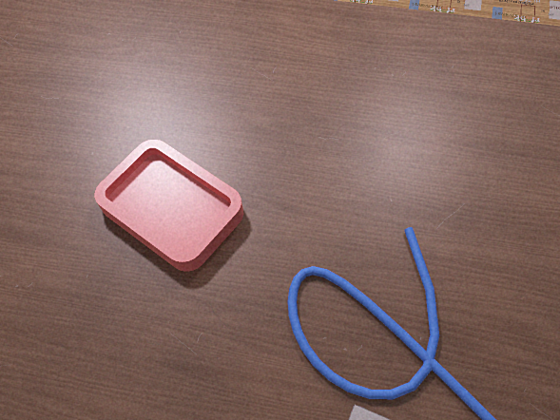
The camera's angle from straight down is 29 deg.
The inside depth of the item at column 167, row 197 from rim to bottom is 9 mm.
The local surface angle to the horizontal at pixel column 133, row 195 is 0 deg.
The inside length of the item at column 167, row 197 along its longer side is 80 mm.
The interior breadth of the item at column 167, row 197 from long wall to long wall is 52 mm.
